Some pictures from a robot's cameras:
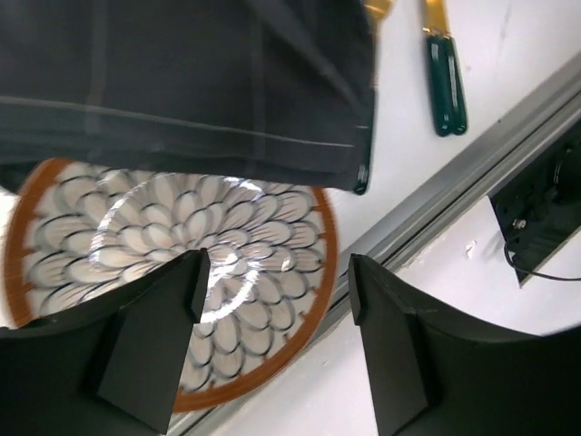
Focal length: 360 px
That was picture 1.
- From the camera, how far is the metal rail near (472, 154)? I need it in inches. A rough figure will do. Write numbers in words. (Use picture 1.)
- Thirteen inches
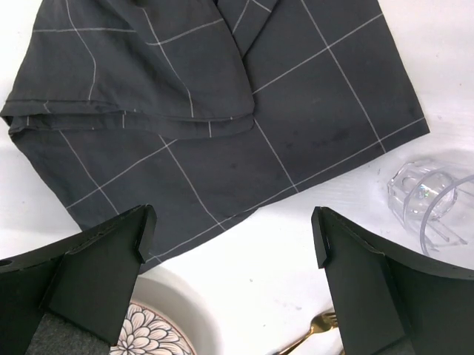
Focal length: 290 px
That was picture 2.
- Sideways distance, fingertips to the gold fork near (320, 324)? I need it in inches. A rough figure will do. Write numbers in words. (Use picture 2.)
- Four inches to the right
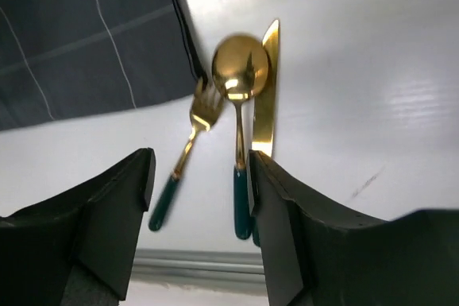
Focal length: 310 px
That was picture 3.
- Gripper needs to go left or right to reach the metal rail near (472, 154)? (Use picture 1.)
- Right
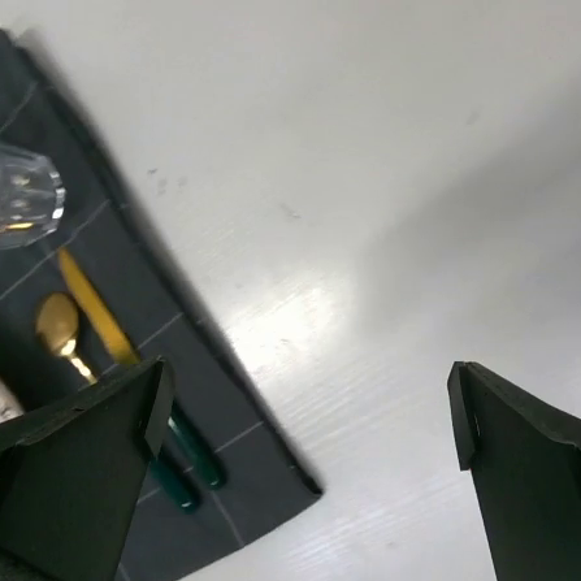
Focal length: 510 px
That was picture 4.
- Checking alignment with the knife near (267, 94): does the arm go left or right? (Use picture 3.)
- Right
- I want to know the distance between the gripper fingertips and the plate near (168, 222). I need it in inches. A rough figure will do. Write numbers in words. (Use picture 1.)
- Five inches
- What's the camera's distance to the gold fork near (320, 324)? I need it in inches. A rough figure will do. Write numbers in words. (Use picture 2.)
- Thirteen inches
